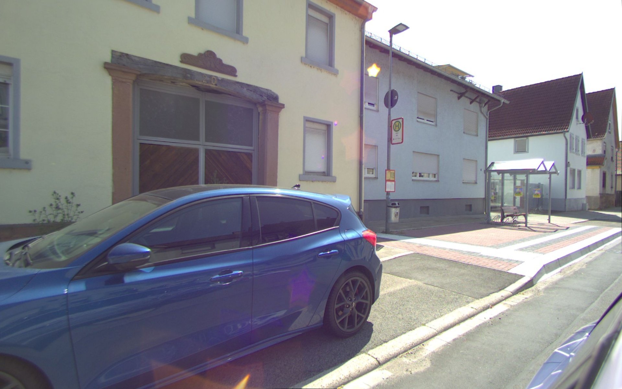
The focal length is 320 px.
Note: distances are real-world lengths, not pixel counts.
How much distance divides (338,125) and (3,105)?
23.4 ft

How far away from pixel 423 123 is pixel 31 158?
14.7 metres

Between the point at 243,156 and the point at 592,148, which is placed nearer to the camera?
the point at 243,156

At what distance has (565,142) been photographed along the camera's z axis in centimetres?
2386

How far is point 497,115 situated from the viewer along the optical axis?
29070 millimetres

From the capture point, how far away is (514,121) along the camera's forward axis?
27.3 meters

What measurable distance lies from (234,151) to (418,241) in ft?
16.8

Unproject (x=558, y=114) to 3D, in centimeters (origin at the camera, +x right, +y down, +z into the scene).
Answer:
(1941, -569, 2480)

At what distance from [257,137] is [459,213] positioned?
14.0 metres

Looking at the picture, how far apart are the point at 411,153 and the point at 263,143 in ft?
30.3

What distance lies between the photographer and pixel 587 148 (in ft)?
89.4

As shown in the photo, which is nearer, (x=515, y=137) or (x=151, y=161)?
(x=151, y=161)

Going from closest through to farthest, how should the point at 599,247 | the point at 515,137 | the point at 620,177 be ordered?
1. the point at 599,247
2. the point at 515,137
3. the point at 620,177

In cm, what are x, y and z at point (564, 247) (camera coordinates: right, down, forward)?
(627, 133, 782)

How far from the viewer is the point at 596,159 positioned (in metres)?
32.4

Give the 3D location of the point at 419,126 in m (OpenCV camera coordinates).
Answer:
(5.36, -2.95, 15.27)

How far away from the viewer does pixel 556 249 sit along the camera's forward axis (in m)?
7.41

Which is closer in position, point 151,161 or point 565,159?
point 151,161

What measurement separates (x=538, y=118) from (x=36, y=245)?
31738 mm

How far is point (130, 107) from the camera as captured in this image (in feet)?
19.5

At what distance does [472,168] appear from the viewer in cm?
1874

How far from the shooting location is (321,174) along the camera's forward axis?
9.22m

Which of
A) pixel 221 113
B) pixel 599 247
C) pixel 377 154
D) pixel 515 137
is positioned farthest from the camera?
pixel 515 137
